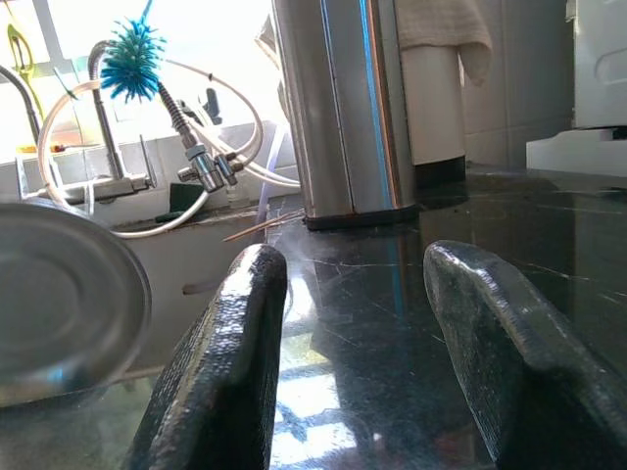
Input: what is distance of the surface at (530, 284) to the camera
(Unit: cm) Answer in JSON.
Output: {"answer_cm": 7.1}
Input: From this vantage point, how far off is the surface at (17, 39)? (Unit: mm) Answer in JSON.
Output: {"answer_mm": 591}
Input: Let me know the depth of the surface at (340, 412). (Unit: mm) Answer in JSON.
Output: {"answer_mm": 139}
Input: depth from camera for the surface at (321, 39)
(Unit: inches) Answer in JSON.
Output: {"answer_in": 13.9}
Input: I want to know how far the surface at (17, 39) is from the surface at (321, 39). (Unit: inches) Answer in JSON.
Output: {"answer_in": 20.6}
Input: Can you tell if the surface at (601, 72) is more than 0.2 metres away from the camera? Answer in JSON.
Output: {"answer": true}
